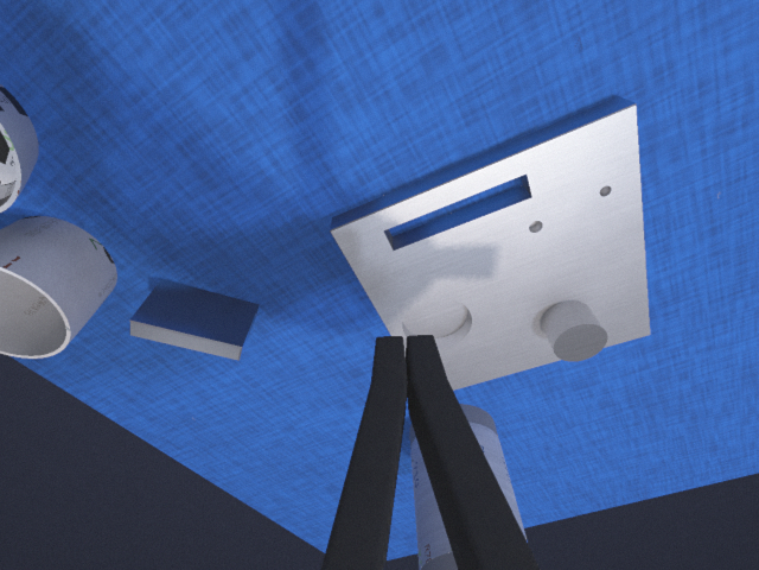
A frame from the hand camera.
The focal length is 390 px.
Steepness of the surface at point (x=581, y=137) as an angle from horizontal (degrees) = 0
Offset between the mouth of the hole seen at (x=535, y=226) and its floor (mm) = 7
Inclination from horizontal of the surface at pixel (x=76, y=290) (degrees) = 88
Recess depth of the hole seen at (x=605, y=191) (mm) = 6
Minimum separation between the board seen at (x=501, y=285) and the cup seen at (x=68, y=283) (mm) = 122
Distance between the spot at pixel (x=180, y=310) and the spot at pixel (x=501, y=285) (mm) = 168
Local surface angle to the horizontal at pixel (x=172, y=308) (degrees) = 90
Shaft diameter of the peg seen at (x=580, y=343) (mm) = 27
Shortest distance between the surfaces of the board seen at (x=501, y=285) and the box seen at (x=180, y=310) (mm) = 65
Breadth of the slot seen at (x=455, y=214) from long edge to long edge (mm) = 12
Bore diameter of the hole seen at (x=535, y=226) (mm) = 6
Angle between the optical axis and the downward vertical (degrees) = 36
